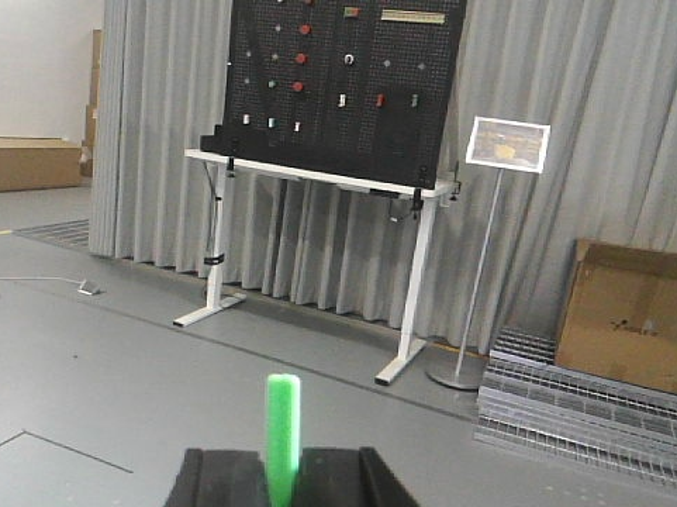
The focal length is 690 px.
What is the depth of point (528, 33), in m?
3.07
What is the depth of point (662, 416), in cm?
260.8
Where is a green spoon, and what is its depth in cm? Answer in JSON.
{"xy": [280, 424], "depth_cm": 10.2}
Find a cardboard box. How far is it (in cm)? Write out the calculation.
Pixel: (639, 317)
Edge pixels: (623, 380), (652, 253)
Size in the image = √((652 − 623)² + (380 − 253)²) = 130 px
Physical size ≈ 51.9 cm
Depth = focal length × physical size / size in the image = 690 × 51.9 / 130 = 275.5 cm
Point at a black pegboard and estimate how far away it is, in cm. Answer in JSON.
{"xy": [344, 72], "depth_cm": 279.9}
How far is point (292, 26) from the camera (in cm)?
287.2
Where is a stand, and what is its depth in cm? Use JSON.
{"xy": [505, 145], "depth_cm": 275.2}
